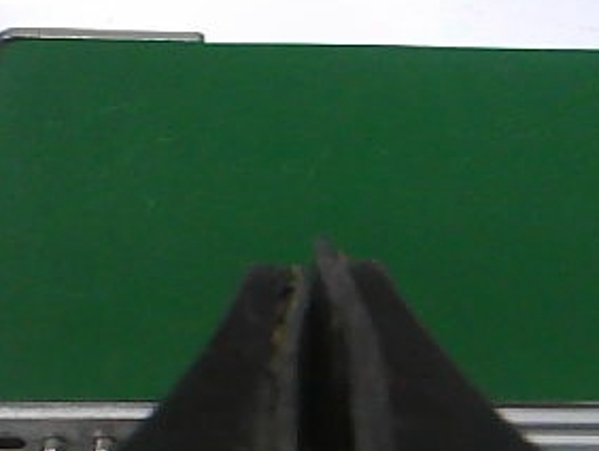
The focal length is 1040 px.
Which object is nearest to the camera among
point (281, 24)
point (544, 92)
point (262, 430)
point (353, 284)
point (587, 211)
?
point (262, 430)

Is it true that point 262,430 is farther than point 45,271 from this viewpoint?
No

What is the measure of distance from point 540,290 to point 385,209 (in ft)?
0.182

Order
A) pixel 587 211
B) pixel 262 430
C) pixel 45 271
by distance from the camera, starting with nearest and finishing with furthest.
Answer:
1. pixel 262 430
2. pixel 45 271
3. pixel 587 211

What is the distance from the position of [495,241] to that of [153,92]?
13.2 cm

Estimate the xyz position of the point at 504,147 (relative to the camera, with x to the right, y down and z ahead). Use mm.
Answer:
(72, -27, 364)

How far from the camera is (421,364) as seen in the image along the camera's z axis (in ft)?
0.304

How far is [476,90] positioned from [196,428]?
12.36 inches

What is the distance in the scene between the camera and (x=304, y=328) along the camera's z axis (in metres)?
0.108

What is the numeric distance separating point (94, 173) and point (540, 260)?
14.8cm

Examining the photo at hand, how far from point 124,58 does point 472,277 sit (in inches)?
5.98

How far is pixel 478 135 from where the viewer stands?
1.204 ft

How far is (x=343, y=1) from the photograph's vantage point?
0.513 metres

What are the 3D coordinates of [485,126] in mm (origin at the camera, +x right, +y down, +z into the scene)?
(66, -35, 370)

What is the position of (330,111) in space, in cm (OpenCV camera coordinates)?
(1.1, -4.1, 37.2)

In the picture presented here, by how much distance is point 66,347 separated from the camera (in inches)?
12.09

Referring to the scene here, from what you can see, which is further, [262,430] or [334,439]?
[334,439]

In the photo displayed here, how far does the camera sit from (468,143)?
36.5cm

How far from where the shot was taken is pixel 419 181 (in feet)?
1.158

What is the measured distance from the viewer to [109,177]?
348mm

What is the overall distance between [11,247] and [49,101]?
0.064m

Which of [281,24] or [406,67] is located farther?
[281,24]

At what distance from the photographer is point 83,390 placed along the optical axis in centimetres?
29.9
